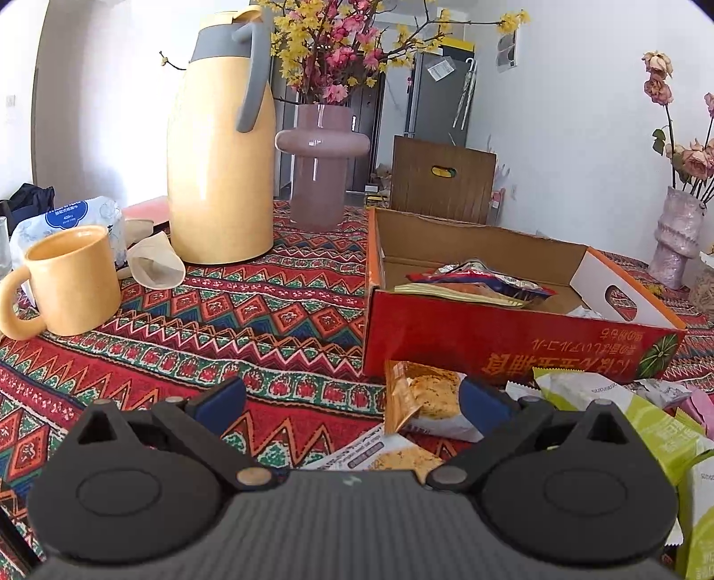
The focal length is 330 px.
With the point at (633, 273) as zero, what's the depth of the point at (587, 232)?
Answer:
0.523 metres
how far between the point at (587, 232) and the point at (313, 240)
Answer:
1.195 metres
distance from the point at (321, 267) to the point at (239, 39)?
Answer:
0.286 metres
